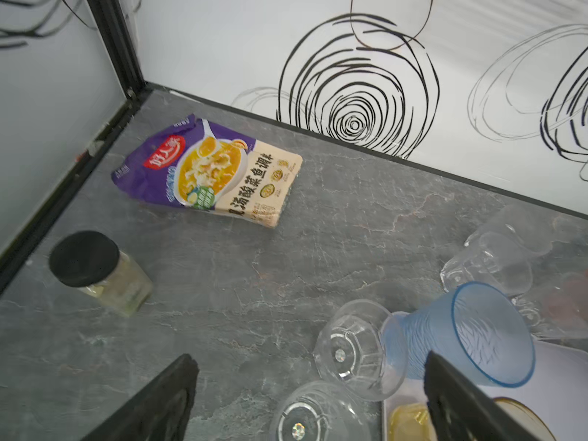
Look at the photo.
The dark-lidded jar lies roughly 8.1 inches from the fingertips.
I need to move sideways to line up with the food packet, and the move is 6.0 inches left.
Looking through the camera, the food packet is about 14.5 inches away.
